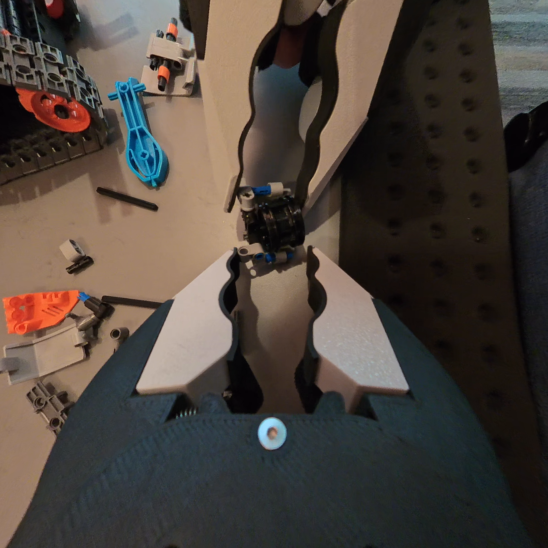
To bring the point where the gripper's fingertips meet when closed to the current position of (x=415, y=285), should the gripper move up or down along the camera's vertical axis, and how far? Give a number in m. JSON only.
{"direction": "down", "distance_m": 0.022}

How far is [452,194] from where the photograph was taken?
13.4 cm

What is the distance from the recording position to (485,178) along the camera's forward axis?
5.31 inches

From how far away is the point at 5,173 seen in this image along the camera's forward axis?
173mm

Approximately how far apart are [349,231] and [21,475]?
24.6cm

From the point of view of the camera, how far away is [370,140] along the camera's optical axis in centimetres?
14.2

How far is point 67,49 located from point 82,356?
256 millimetres

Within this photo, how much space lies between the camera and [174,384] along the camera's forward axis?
0.062 meters

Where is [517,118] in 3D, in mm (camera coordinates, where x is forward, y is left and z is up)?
(140, -148, 94)

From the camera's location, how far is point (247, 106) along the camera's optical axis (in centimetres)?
9.9

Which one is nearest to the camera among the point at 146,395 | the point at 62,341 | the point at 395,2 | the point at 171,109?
the point at 146,395

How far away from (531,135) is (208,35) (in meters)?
0.178

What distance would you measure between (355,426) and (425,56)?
219mm

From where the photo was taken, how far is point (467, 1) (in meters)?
0.159

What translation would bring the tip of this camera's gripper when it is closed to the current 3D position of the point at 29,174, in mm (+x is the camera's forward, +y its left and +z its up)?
(25, 188, 61)

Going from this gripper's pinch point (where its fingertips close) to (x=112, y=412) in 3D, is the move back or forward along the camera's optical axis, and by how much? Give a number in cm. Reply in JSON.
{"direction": "back", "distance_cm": 9.5}

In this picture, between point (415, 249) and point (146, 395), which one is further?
point (415, 249)

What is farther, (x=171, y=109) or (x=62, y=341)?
(x=171, y=109)

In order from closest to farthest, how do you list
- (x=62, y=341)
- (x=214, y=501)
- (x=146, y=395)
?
1. (x=214, y=501)
2. (x=146, y=395)
3. (x=62, y=341)

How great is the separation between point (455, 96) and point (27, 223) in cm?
30.6

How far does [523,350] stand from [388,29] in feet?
0.535

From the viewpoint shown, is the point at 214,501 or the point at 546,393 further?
the point at 546,393

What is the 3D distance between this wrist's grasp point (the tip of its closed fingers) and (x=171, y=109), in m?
0.142

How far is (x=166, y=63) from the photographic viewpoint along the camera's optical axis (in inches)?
6.86

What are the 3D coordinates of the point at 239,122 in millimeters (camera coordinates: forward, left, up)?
(101, 15, 67)

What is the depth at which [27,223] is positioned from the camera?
0.169 metres

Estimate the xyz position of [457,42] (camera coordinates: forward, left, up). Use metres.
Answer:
(0.153, -0.122, 0.154)
